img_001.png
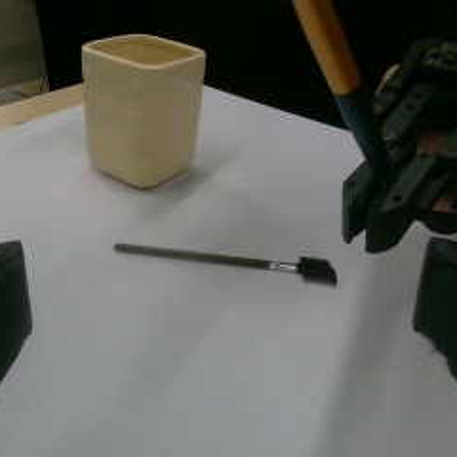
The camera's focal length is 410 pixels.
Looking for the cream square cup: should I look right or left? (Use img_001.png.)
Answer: left
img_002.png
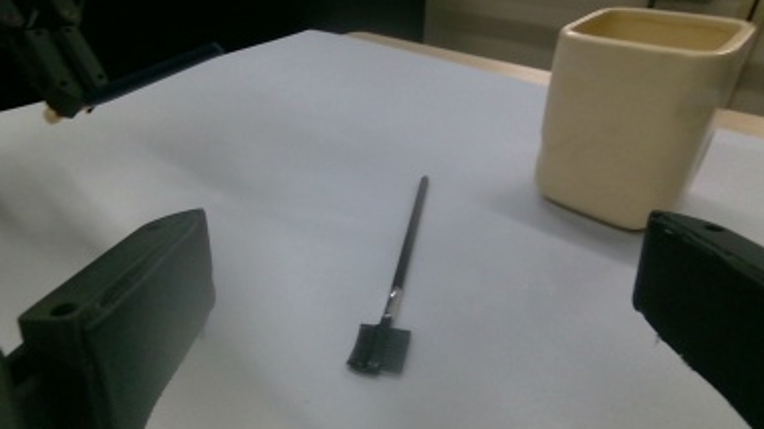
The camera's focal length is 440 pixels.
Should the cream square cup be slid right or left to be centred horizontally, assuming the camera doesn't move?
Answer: left
